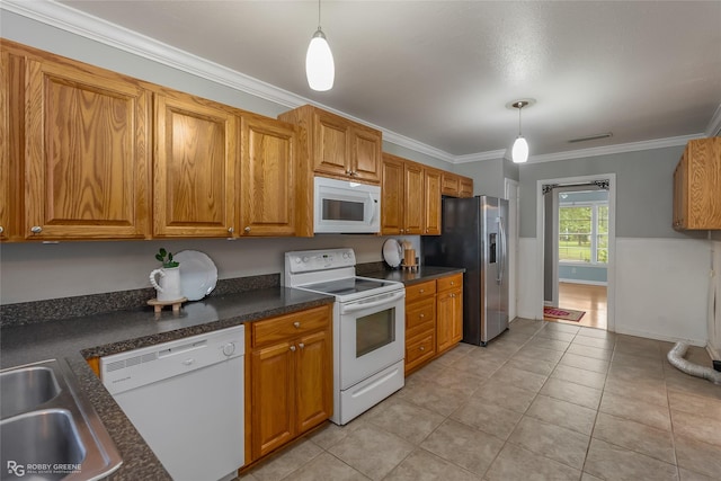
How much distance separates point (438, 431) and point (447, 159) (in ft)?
12.0

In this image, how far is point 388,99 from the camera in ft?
9.36

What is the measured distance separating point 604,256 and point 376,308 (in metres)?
8.21

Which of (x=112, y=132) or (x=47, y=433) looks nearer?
(x=47, y=433)

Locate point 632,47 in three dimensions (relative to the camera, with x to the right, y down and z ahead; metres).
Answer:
(1.65, -1.17, 2.02)

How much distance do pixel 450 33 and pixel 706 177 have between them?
2.52 m

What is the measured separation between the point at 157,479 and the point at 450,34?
2.25 metres

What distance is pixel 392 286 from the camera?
8.77 ft

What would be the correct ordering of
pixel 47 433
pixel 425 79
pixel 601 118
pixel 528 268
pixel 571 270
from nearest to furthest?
pixel 47 433, pixel 425 79, pixel 601 118, pixel 528 268, pixel 571 270

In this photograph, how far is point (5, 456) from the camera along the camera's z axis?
2.77 ft

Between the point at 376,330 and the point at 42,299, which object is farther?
the point at 376,330

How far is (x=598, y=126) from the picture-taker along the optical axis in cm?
353

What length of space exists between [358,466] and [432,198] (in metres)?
2.76

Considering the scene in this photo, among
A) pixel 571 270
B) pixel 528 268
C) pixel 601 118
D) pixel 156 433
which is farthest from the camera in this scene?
pixel 571 270

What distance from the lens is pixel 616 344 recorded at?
13.0 feet

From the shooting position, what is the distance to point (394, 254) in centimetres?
377

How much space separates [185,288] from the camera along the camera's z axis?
2094mm

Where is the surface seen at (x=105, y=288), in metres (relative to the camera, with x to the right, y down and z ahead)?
(-1.42, 0.27, 1.85)

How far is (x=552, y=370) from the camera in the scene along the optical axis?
10.6 ft

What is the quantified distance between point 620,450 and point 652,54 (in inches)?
97.3

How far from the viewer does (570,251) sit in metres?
8.73

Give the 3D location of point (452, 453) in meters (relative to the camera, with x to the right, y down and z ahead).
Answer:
(0.56, 1.30, 2.04)

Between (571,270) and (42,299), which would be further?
(571,270)
